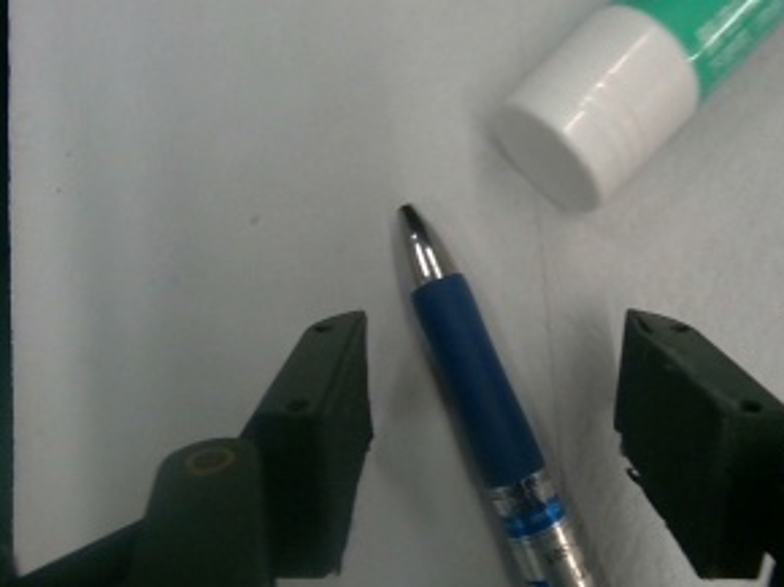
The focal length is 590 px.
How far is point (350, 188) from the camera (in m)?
0.120
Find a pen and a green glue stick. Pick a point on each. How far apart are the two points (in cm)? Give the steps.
Pen: pixel (501, 439), depth: about 10.4 cm
Green glue stick: pixel (617, 90), depth: about 9.6 cm
Difference in the image plane: about 6.1 cm
Depth difference = 10.4 - 9.6 = 0.8 cm
Straight-line distance = sqrt(difference in the image plane^2 + depth difference^2) = sqrt(6.1^2 + 0.8^2) = 6.2 cm
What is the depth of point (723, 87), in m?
0.121
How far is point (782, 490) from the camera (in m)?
0.068
